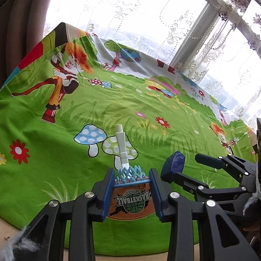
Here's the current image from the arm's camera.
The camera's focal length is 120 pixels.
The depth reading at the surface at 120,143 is 6 inches.
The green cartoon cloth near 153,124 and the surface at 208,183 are 7 inches apart.
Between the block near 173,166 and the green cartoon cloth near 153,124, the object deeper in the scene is the green cartoon cloth.
